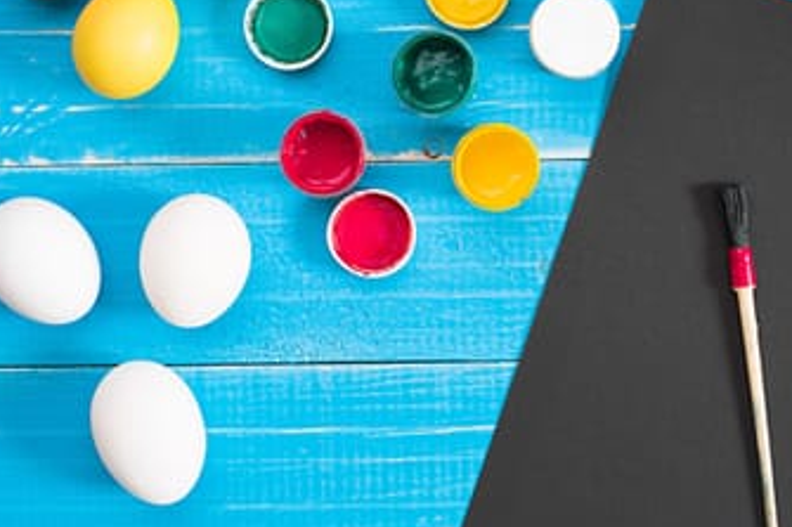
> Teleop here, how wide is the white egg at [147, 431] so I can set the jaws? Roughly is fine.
4 centimeters.
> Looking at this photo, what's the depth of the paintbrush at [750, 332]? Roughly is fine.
57 centimeters.
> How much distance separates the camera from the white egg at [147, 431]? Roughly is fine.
54 centimeters.
